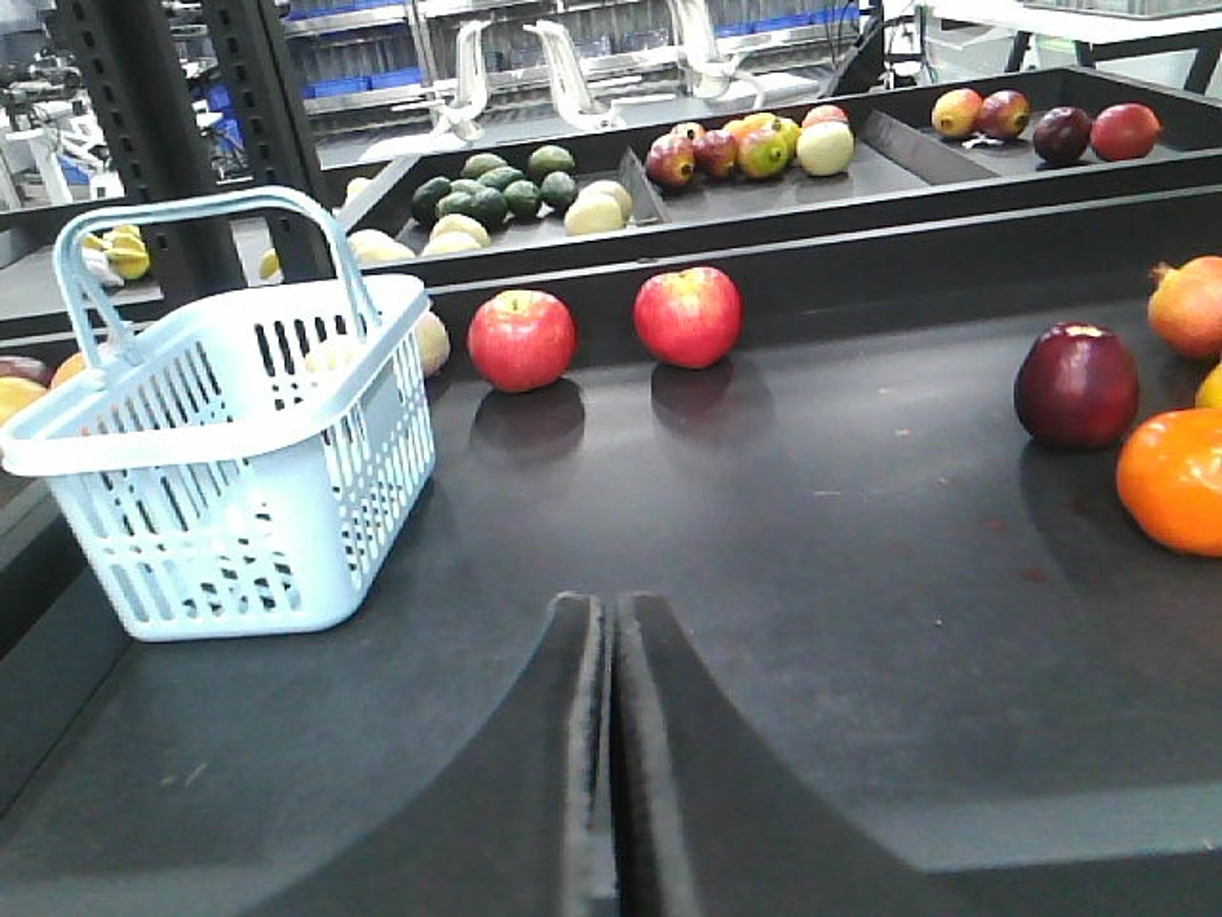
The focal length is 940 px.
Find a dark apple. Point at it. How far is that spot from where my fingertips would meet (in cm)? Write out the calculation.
Where the fingertips would meet: at (605, 666), depth: about 12.0 cm
Dark apple: at (1075, 384), depth: about 62.6 cm
Ahead = object depth - fingertip depth = 62.6 - 12.0 = 50.6 cm
Right of the fingertips: about 31.1 cm
Down from the fingertips: about -6.0 cm
Straight-line distance = sqrt(ahead^2 + right^2 + down^2) = sqrt(50.6^2 + 31.1^2 + (-6.0)^2) = 59.7 cm
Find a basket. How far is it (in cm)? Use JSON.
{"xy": [230, 459], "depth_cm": 50.5}
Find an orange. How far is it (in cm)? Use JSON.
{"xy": [1175, 478], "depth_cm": 52.2}
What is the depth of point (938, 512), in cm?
61.3
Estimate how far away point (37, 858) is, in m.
0.457
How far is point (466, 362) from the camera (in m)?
0.977
